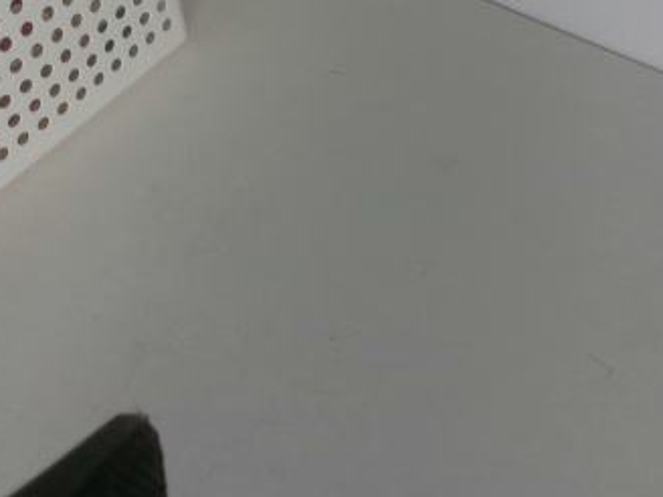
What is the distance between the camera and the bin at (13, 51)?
53.4 cm

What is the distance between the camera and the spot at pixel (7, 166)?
58.3 cm

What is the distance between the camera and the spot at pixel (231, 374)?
49.1 cm

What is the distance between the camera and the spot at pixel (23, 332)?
52.6 cm

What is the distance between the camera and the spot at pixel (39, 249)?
56.0 cm

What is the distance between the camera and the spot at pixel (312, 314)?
50.7 cm

